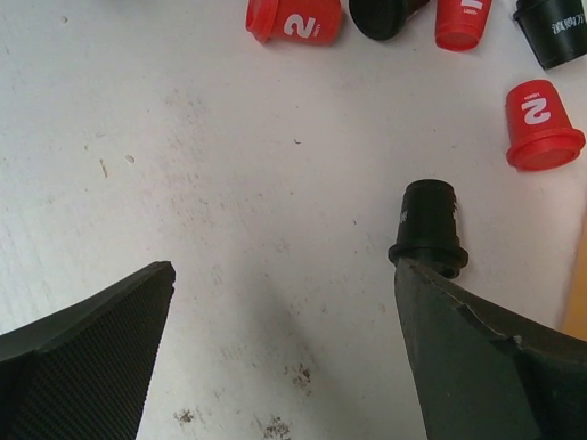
If I'm looking through this camera, how far away is the point at [76, 35], in cm?
22.8 centimetres from the camera.
Identify whichever of the black capsule @ [427, 223] and the point at [471, 174] lies farther from the camera.
It's the point at [471, 174].
how far away is the point at [230, 326] from the camera in this shot
Measure in cm.
It's 21.3 centimetres away.
Let me know the depth of the point at [421, 430]. Measure in cm.
Roughly 21.7 centimetres from the viewpoint.
Where along the depth axis is the point at [541, 24], counting from the camera, in cm?
Around 25.2 centimetres.
what's the real distance the point at [92, 182] to the black capsule @ [427, 223]
Measure in cm.
About 16.1 centimetres apart.
Work out how far the point at [342, 344] is from the camera's viewpoint. Measure in cm.
About 21.9 centimetres.
Could you estimate how far the point at [92, 182] is from the camera, in cm?
Looks like 21.5 centimetres.
